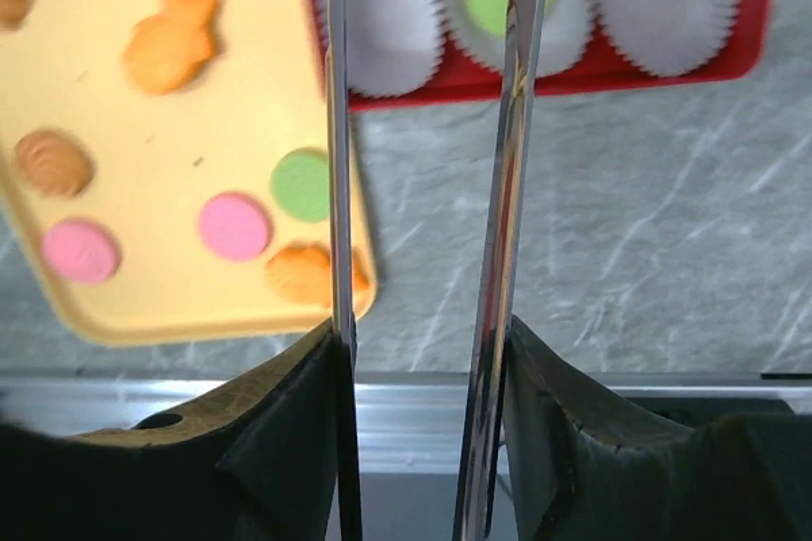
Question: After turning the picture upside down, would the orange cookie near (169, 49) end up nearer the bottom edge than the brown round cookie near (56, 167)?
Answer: yes

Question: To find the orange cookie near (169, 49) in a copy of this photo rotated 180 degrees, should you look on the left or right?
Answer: right

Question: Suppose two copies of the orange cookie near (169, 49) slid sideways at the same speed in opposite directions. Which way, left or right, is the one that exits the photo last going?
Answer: right

